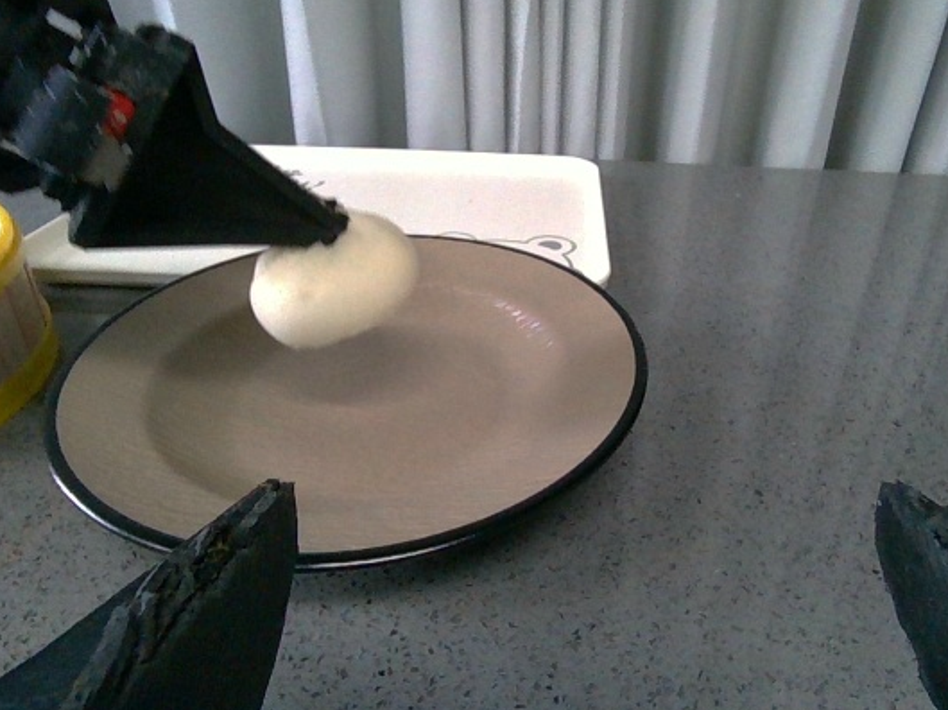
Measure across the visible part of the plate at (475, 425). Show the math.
Actual span ≈ 20.6 cm
Edge pixels: (46, 441), (646, 372)
Apparent span = √((646 - 46)² + (441 - 372)²) = 604 px
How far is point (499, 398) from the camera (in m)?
0.302
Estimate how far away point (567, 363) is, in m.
0.298
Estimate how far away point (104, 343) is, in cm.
28.4
